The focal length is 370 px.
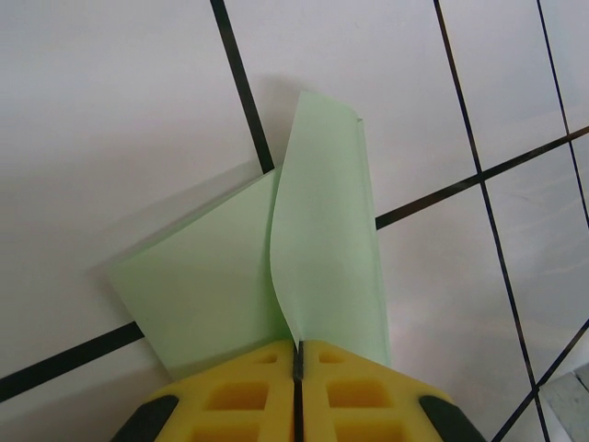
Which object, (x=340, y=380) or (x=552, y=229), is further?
(x=552, y=229)

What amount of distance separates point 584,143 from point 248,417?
10.17 inches

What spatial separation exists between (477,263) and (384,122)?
7.1 centimetres

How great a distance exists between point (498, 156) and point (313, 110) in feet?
0.34

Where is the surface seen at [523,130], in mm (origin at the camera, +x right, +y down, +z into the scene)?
(114, -46, 178)

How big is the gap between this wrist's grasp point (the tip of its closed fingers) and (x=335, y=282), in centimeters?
2.3

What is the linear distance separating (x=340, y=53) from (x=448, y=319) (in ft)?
0.33

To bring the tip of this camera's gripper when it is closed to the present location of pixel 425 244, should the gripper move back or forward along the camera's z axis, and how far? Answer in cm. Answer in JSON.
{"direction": "forward", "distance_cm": 3.7}

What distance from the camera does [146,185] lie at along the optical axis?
80 mm

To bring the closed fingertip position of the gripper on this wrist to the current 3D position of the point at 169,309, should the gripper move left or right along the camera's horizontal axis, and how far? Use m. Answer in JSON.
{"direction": "left", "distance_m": 0.029}

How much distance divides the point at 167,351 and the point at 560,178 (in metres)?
0.22

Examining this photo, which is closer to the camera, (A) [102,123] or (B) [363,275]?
(A) [102,123]

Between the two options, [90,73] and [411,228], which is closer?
[90,73]

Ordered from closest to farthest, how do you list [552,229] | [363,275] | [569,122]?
1. [363,275]
2. [552,229]
3. [569,122]

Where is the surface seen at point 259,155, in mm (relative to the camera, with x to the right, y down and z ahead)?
(-9, -18, 97)

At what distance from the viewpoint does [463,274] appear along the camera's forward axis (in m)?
0.14

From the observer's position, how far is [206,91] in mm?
90

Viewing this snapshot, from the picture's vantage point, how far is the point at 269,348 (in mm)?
83

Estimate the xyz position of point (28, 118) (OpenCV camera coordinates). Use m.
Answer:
(-0.051, -0.020, 0.070)

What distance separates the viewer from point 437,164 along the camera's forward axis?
5.44 inches

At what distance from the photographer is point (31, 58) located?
71mm

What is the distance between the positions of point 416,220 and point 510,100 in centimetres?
9.5

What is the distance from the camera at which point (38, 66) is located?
0.07m

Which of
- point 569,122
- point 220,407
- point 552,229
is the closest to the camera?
point 220,407

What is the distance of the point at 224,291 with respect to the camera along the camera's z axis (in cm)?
8.7

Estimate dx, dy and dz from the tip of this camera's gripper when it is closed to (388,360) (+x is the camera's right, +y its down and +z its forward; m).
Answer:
(0.029, 0.009, 0.021)

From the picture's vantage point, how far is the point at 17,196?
0.07 m
